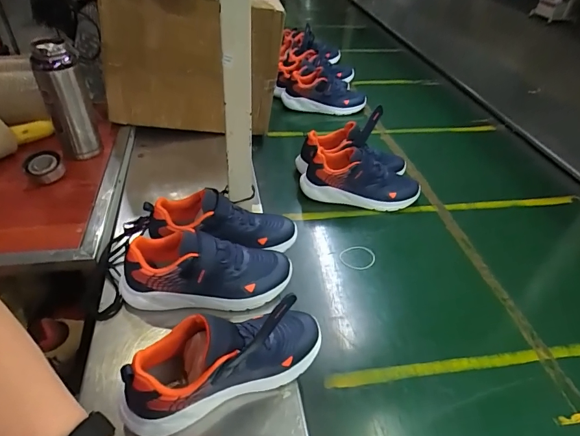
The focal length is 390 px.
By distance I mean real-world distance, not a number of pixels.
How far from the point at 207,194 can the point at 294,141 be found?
435 millimetres

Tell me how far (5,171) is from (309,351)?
2.333 feet

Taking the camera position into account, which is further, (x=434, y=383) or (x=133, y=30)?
(x=133, y=30)

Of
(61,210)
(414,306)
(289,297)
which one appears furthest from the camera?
(61,210)

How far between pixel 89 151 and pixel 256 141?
385 mm

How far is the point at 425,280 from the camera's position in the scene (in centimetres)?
66.7

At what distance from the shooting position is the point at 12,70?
83.9 centimetres

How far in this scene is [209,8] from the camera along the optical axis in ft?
2.494

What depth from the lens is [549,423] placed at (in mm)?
516

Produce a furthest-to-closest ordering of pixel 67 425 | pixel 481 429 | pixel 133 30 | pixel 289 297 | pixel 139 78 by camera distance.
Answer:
pixel 139 78
pixel 133 30
pixel 481 429
pixel 289 297
pixel 67 425

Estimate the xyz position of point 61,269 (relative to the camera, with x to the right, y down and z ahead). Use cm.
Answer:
(-35.8, 8.0, 61.4)

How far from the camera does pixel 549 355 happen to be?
59.7 centimetres

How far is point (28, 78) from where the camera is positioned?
2.752 ft

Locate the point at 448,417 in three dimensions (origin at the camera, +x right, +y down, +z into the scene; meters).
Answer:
(0.209, 0.262, 0.517)

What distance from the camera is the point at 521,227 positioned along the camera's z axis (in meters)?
1.039

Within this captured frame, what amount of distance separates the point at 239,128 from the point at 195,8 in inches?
12.34

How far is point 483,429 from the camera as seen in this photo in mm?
509

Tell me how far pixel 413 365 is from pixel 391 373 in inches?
1.46

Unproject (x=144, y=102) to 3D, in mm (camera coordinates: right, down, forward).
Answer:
(-411, -324, 1110)

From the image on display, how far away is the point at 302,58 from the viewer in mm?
1223

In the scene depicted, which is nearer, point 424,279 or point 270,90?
point 424,279

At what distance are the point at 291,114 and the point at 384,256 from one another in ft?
1.991
